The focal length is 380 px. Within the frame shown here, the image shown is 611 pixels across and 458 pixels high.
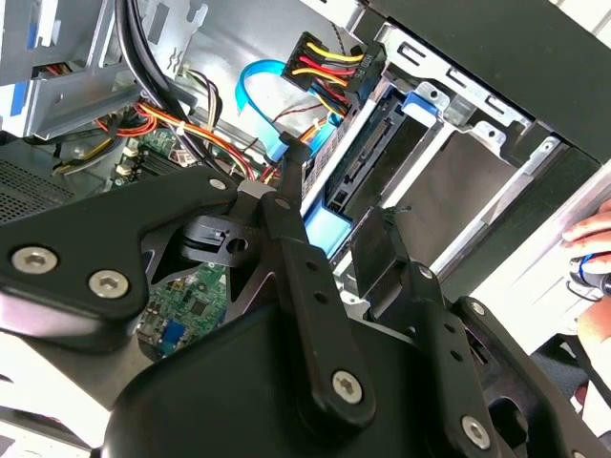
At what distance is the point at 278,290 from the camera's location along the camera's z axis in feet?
0.286

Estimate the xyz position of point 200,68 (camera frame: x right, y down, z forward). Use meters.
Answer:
(-0.091, -0.140, 0.330)

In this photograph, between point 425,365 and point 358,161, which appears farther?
point 358,161

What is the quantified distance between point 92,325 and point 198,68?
317mm

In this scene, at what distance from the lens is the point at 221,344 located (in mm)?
68

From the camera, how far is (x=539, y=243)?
0.398 metres

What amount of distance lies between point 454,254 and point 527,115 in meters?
0.079

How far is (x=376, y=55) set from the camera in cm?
15.9

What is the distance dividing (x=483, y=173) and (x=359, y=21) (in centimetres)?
13.9

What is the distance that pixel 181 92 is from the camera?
1.107 ft

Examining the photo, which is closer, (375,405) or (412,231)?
(375,405)

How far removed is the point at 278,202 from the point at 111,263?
0.057 meters

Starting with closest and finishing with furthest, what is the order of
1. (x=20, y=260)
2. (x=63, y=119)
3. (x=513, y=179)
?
1. (x=20, y=260)
2. (x=513, y=179)
3. (x=63, y=119)

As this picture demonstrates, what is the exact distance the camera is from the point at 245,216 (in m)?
0.111

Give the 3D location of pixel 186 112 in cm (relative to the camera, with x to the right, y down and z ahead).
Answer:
(-10.6, -10.3, 33.8)

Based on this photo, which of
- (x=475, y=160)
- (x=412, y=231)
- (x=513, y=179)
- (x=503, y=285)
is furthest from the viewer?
(x=503, y=285)

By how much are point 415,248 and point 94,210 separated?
254mm

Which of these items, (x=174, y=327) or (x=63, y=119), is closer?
(x=63, y=119)

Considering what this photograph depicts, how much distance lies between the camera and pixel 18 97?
0.591ft

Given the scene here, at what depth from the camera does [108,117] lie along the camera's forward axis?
306 millimetres

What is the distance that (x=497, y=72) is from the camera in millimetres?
159

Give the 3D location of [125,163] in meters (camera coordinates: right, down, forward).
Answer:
(-0.161, -0.057, 0.338)

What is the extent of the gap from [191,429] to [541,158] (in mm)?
194
